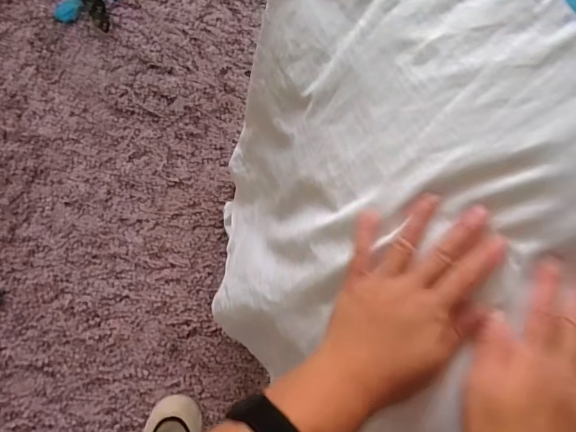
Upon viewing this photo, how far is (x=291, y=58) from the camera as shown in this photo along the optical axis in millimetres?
504

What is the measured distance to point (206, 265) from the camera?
2.656 ft

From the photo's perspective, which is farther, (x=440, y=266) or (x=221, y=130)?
(x=221, y=130)

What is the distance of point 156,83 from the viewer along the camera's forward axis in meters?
0.833

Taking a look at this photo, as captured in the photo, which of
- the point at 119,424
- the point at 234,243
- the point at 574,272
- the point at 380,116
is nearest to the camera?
the point at 574,272

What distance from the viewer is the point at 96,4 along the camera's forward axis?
0.818 meters

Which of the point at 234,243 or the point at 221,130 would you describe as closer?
the point at 234,243

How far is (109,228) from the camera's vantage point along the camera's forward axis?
79.6cm

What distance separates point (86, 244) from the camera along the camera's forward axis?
31.04 inches

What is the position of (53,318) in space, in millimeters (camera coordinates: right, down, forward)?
(-420, 184, 772)

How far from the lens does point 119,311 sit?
2.577ft

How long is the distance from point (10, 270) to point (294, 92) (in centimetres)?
62.1

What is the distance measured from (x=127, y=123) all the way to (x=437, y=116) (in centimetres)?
64.1

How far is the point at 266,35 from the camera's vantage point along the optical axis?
0.551 meters

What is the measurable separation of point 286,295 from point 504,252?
204 mm

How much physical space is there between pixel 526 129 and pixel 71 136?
75.7 centimetres

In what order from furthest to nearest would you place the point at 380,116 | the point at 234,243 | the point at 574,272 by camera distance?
the point at 234,243, the point at 380,116, the point at 574,272

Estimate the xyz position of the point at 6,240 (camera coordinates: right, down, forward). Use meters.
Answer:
(-0.512, 0.044, 0.771)

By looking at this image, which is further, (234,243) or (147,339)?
(147,339)

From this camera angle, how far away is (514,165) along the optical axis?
1.061 ft

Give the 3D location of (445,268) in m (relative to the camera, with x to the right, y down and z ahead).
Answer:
(0.109, 0.036, 0.321)

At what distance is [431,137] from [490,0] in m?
0.114

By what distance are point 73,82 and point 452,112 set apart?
0.744m
